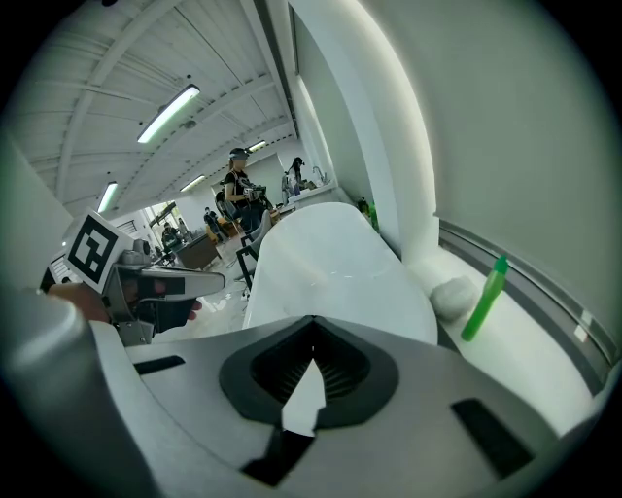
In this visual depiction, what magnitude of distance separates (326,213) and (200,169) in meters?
4.80

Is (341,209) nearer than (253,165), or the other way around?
(341,209)

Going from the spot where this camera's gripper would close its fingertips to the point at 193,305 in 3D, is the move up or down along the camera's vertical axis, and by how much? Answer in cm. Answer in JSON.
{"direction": "down", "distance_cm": 2.2}

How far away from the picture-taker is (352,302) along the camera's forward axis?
885 mm

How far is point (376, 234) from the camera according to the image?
64.6 cm

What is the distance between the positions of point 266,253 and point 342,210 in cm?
61.1

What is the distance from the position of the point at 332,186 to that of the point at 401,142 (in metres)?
1.03

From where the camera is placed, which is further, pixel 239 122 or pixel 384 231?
pixel 239 122

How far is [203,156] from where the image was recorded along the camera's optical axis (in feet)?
10.71

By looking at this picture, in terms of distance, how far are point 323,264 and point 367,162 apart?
2.622 feet

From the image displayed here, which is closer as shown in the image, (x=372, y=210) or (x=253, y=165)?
(x=372, y=210)

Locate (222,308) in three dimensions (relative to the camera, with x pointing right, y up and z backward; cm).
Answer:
(-108.7, -74.3, -152.1)

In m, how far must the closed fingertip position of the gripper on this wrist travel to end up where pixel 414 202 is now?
0.56

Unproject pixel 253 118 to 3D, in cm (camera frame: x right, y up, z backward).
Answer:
(-139.0, 299.5, -263.4)

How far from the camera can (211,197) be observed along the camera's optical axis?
13.973ft

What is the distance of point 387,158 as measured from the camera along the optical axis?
0.41 metres

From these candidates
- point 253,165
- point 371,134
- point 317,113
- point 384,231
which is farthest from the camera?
point 253,165

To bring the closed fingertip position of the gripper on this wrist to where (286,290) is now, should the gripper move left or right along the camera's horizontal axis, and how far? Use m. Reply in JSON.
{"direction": "left", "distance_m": 0.161}

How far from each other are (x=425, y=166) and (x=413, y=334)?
53.1cm

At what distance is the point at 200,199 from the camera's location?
4.17 m

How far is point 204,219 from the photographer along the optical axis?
13.969ft

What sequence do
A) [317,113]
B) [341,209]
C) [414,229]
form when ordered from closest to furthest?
1. [414,229]
2. [341,209]
3. [317,113]

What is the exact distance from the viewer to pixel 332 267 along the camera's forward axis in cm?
113.5

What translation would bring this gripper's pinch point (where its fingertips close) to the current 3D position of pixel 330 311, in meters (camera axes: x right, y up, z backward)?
(0.121, -0.359, -0.778)

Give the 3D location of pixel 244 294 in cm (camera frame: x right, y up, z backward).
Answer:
(-78.0, -54.1, -154.4)

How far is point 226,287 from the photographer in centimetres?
192.8

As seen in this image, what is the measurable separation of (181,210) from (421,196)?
6.23 meters
